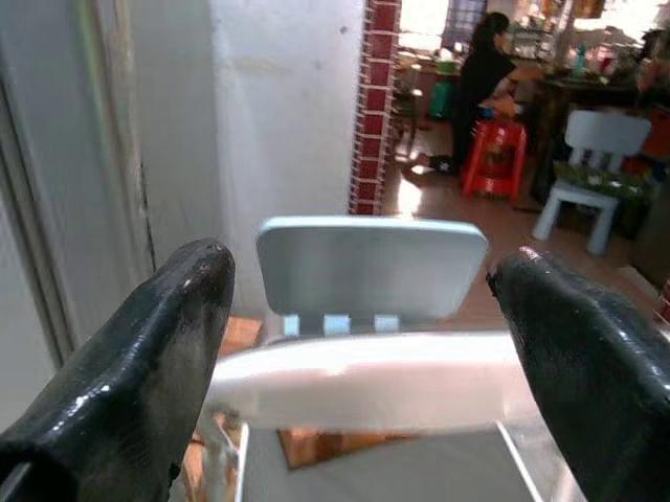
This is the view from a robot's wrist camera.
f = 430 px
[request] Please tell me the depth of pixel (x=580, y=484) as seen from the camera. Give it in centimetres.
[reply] 7.4 cm
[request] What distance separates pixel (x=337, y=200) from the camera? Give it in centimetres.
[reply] 103.2 cm
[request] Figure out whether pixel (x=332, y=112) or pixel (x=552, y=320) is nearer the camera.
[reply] Pixel (x=552, y=320)
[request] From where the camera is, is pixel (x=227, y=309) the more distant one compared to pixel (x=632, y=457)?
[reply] Yes
